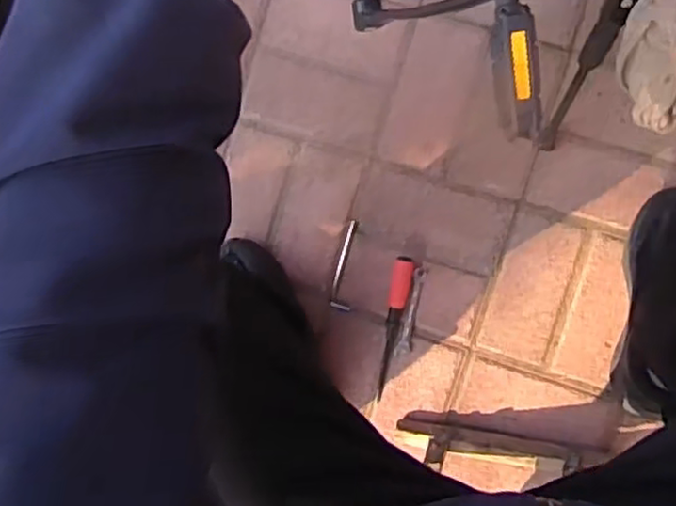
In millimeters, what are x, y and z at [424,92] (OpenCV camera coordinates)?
(112, -209, 894)

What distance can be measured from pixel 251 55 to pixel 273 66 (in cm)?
3.6

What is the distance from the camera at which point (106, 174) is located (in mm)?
277

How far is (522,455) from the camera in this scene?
0.87 m

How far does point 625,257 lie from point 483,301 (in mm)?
186

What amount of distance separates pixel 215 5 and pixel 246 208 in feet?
2.11

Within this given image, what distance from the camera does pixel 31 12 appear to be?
280 millimetres

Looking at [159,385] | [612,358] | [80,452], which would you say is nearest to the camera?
[80,452]

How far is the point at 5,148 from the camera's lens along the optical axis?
0.28 meters

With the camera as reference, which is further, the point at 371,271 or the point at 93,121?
the point at 371,271

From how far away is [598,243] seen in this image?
0.87m

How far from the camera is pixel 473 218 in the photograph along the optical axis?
0.89 metres

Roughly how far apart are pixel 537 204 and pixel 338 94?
0.977 ft

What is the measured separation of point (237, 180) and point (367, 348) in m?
0.29

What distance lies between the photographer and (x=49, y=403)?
0.811 ft

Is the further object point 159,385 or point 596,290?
point 596,290

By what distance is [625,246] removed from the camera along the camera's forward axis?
86.3 cm

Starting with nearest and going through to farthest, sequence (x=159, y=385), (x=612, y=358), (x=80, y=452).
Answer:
(x=80, y=452) → (x=159, y=385) → (x=612, y=358)

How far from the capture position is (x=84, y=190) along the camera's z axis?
0.902ft

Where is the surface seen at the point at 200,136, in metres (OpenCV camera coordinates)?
(-0.062, -0.052, 0.311)

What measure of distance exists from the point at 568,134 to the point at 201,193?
2.195ft

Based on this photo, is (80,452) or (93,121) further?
(93,121)

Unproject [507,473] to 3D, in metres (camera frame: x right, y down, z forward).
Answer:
(0.219, 0.285, 0.873)
